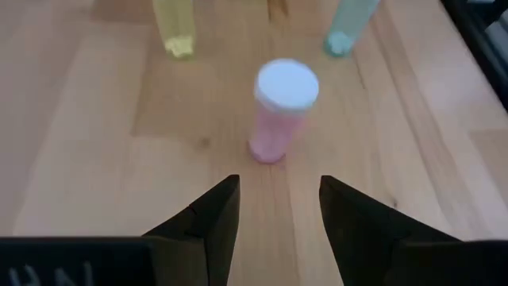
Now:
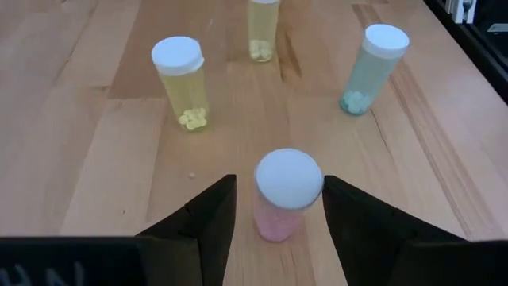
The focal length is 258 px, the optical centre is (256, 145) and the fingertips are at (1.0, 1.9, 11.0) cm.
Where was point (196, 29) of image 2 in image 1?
out of view
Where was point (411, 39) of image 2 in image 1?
out of view
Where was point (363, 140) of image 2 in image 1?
[344, 81]
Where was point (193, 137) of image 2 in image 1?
[179, 63]
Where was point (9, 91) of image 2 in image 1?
out of view
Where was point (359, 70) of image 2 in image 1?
[343, 11]
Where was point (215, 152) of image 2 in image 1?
[201, 79]
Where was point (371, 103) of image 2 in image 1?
[353, 45]
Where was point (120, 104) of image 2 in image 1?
[104, 28]
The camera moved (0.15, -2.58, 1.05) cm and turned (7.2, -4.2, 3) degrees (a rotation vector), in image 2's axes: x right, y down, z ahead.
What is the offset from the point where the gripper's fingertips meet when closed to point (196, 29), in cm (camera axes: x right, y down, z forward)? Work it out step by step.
In image 1: out of view, so can't triangulate
Depth by eye ~ 25.6 cm
Right of the camera = (x - centre x) * depth / focal length = (196 - 256) * 25.6 / 258 = -6.0 cm
Down from the camera = (y - centre y) * depth / focal length = (29 - 145) * 25.6 / 258 = -11.5 cm
From the fingertips = (right, down, depth) - fingertips = (-6.0, -11.5, 25.6) - (1.0, 1.9, 11.0) = (-7.0, -13.4, 14.6) cm
Would closing now pinch that exact spot? no
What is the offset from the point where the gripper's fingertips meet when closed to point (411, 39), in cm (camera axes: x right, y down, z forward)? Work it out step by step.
In image 1: out of view, so can't triangulate
Depth by eye ~ 25.9 cm
Right of the camera ~ 15.8 cm
Down from the camera ~ -10.8 cm
From the fingertips = (right, down, depth) - fingertips = (15.8, -10.8, 25.9) - (1.0, 1.9, 11.0) = (14.8, -12.7, 14.9) cm
Would closing now pinch that exact spot? no
